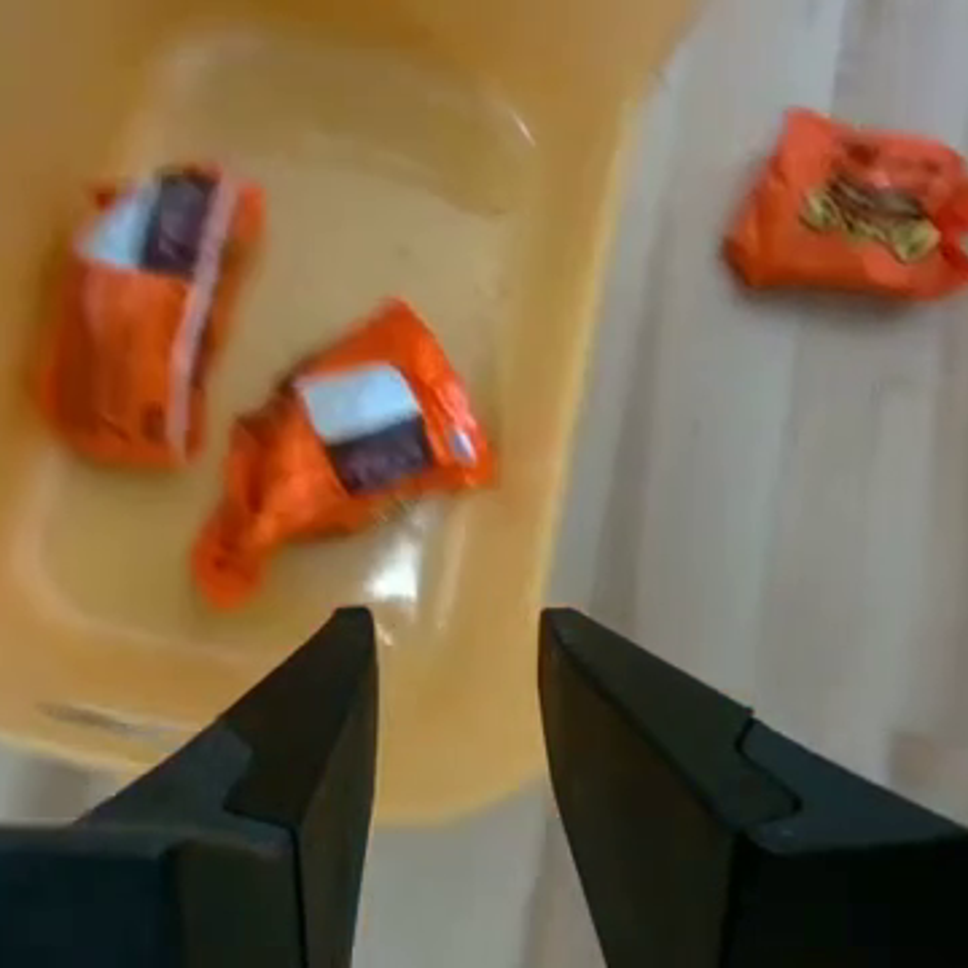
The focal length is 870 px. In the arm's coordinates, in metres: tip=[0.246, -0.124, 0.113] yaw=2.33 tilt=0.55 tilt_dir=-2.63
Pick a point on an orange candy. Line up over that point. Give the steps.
Orange candy: pixel (867, 200)
Going straight down, the gripper lands at: (356, 647)
Offset right in the image ≈ 0.141 m
Offset up in the image ≈ 0.123 m
Image right, in the arm's axes = (cos(yaw), sin(yaw)) = (cos(2.33), sin(2.33)) = (-0.688, 0.725)
Image up, in the arm's axes = (-sin(yaw), cos(yaw)) = (-0.725, -0.688)
Move = offset right × image right + offset up × image up = 0.141 × (-0.688, 0.725) + 0.123 × (-0.725, -0.688) = (-0.186, 0.018) m
Target = tip + move = (0.246, -0.124) + (-0.186, 0.018) = (0.060, -0.106) m
Length of the move = √((-0.186)² + 0.018²) = 0.187 m
Lined up before moving (within 0.02 m)? 0.187 ≥ 0.02, so no
